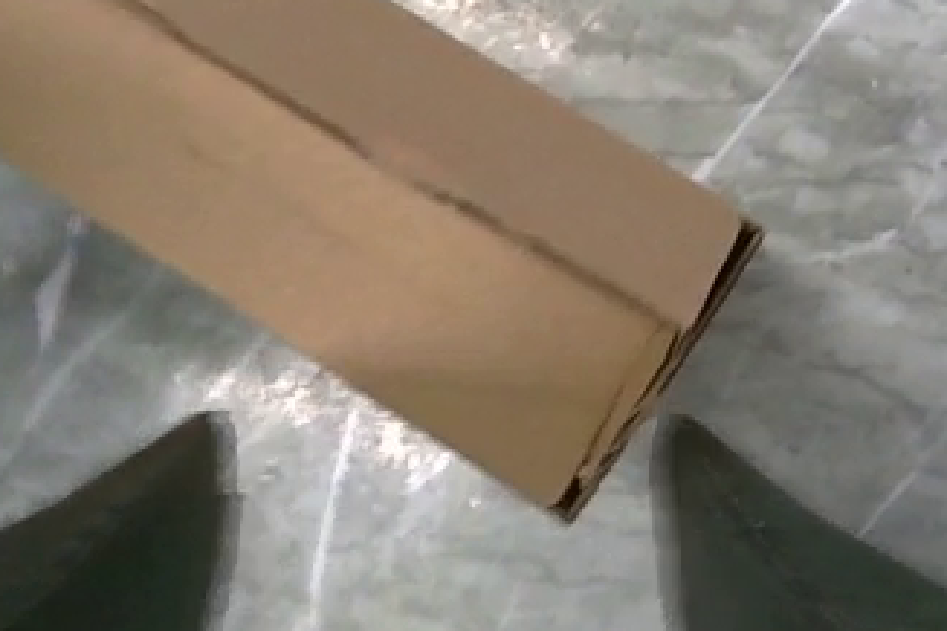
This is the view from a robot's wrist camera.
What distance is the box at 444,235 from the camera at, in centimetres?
It's roughly 16.5 cm from the lens.
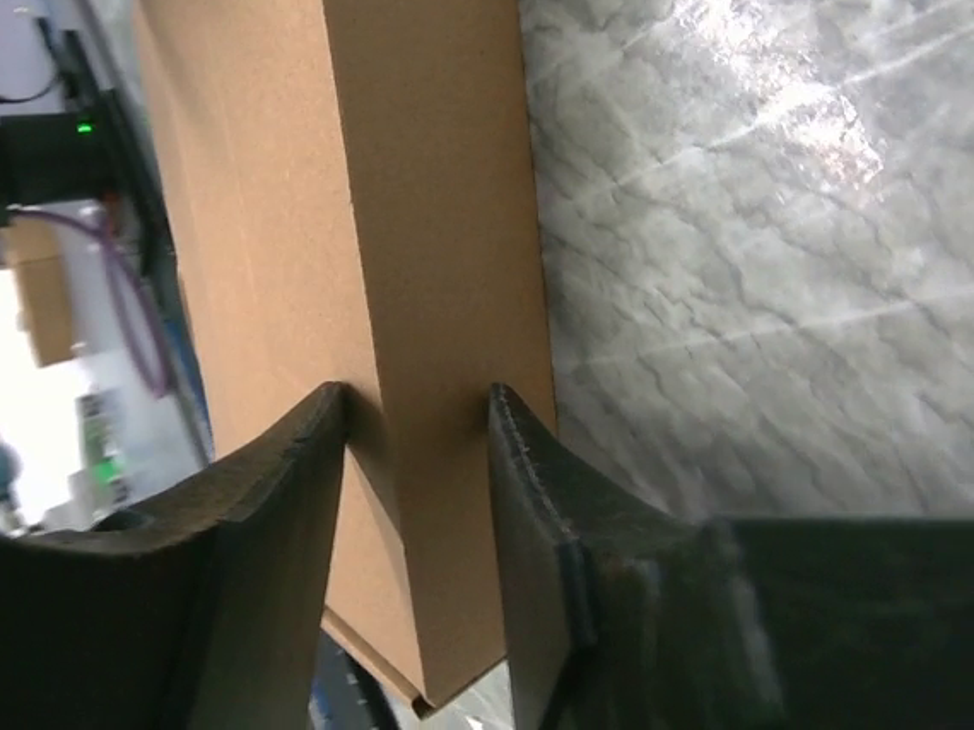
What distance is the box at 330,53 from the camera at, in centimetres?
It's roughly 11.6 cm from the lens.
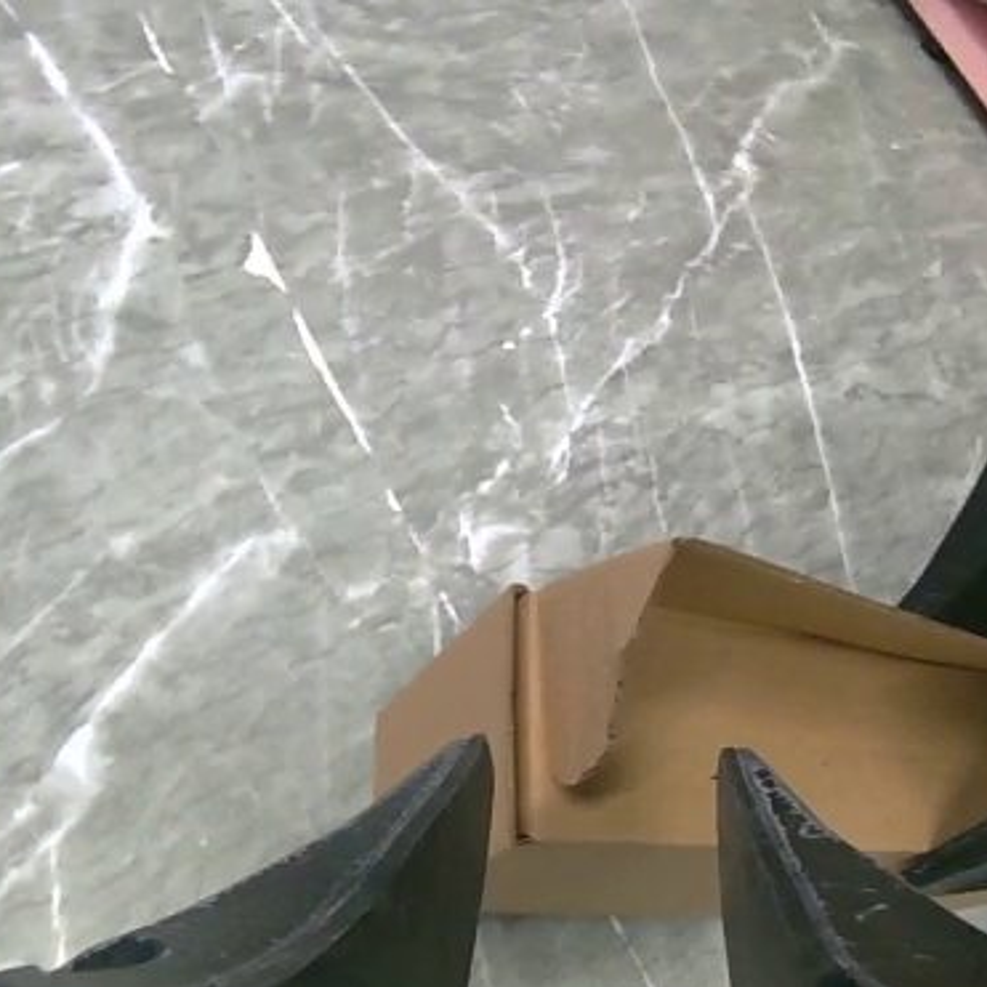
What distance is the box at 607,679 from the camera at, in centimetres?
It's roughly 17.4 cm from the lens.
